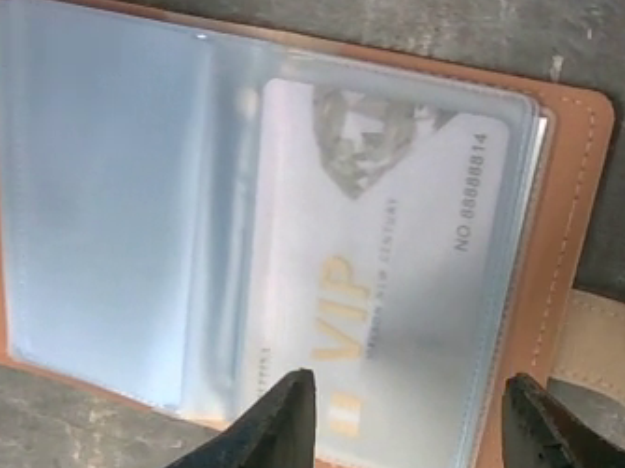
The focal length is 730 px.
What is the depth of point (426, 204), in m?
0.154
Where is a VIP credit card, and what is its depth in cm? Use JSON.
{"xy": [375, 284], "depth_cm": 16.3}
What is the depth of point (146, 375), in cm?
18.9
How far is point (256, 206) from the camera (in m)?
0.165
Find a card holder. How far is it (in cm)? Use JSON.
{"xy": [215, 207], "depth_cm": 16.8}
